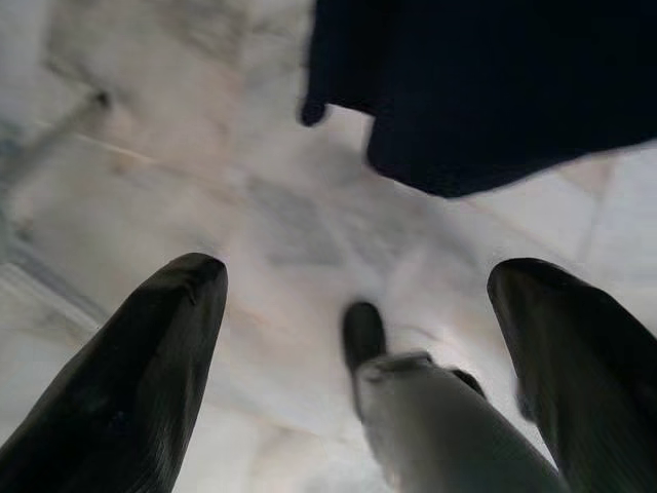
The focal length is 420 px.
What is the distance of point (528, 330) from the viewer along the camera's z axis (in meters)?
0.085

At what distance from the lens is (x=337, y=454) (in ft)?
2.118

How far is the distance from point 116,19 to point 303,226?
1.864ft

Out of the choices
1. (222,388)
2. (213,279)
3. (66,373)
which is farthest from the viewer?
(222,388)

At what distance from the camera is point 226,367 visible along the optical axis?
0.643 metres

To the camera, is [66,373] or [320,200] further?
[320,200]

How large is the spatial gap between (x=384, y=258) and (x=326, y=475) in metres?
0.349

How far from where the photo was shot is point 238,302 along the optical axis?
645 millimetres

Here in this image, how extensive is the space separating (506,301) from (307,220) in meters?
0.563

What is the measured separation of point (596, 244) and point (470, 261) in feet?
0.700

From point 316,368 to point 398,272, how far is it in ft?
0.643

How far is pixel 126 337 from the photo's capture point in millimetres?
62

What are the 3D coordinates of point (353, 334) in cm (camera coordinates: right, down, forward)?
(3.4, 13.1, 62.1)

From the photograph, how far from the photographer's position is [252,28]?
69.0cm

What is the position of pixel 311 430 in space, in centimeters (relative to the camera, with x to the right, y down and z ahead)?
(-3.0, 28.7, 64.5)

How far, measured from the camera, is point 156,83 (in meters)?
0.720

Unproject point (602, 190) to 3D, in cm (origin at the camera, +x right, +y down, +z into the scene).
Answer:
(44.2, -9.1, 67.2)

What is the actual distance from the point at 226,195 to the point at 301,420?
36.8cm

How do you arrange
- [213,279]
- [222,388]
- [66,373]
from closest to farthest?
[66,373] → [213,279] → [222,388]

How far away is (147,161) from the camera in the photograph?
67.1 cm

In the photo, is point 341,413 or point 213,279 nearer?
point 213,279

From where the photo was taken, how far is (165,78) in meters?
0.718

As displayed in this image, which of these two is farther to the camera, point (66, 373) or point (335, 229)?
point (335, 229)
